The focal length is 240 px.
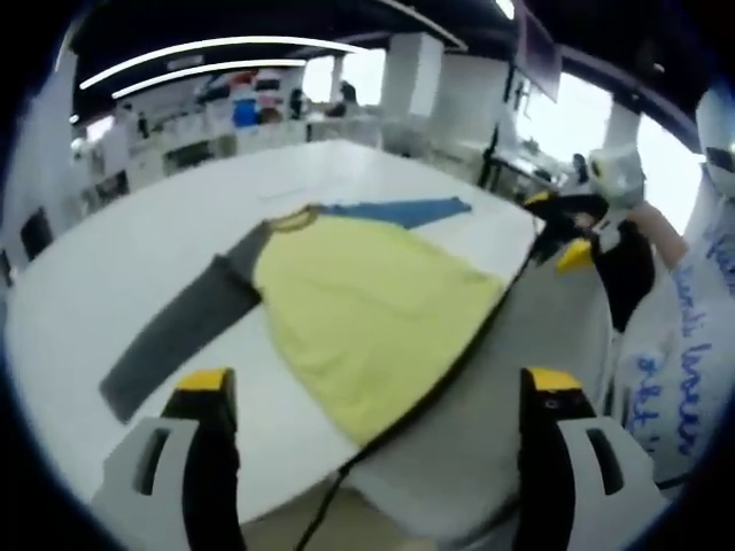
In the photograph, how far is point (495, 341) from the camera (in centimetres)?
33.0

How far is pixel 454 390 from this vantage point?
267mm

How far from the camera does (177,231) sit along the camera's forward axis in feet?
1.423

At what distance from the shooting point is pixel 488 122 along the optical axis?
12.303 feet

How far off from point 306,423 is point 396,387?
109 mm

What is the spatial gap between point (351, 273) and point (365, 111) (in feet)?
10.651

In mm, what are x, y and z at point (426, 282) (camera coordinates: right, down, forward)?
(84, 23, 402)

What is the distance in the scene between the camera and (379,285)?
0.384m

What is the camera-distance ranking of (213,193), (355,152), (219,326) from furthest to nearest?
(355,152)
(213,193)
(219,326)

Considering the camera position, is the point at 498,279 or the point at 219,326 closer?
the point at 219,326

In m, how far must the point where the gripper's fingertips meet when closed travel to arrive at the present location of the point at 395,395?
0.153

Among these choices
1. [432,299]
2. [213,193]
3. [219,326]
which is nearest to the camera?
[219,326]

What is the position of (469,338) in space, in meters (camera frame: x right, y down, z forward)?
(0.132, 0.097, 0.320)

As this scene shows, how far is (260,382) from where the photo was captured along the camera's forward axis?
23.3 centimetres

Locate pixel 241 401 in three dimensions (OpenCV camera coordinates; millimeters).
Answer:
(-148, 145, 211)

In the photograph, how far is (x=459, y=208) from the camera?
2.210 ft

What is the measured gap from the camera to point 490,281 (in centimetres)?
42.2

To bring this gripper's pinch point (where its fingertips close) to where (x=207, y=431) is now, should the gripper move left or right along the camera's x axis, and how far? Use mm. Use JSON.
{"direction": "left", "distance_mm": 47}

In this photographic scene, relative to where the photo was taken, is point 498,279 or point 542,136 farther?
point 542,136

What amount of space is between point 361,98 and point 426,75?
185.0 cm

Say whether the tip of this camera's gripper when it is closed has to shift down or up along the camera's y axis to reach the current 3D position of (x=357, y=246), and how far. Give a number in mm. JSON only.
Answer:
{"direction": "up", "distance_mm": 94}

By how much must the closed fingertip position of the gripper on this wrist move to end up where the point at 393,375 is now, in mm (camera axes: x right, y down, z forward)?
(23, 74, 141)

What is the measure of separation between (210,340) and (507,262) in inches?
22.36

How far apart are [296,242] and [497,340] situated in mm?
388

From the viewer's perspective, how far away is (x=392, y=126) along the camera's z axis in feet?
10.377

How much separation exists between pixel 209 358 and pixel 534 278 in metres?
0.536

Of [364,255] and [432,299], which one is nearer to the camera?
[432,299]
